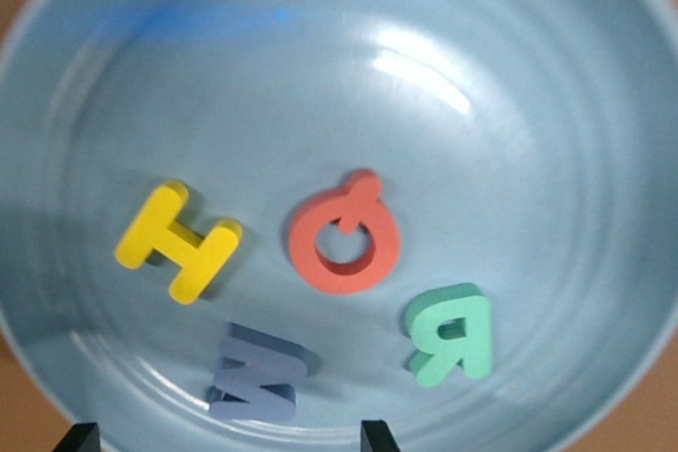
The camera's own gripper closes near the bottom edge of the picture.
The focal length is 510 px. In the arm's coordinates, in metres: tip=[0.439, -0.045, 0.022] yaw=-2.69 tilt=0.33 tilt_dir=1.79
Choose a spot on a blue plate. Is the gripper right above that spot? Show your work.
Blue plate: pixel (496, 70)
Where the gripper would land: (237, 396)
Gap right in the picture ≈ 0.071 m
Gap up in the picture ≈ 0.110 m
Picture right, in the arm's axes = (cos(yaw), sin(yaw)) = (cos(-2.69), sin(-2.69)) = (-0.900, -0.436)
Picture up, in the arm's axes = (-sin(yaw), cos(yaw)) = (0.436, -0.900)
Move = gap right · picture right + gap up · picture up = 0.071 · (-0.900, -0.436) + 0.110 · (0.436, -0.900) = (-0.016, -0.130) m
Target = tip + move = (0.439, -0.045) + (-0.016, -0.130) = (0.423, -0.175) m
Distance to move = √((-0.016)² + (-0.130)²) = 0.131 m
Lined up (within 0.02 m)? 0.131 ≥ 0.02, so no
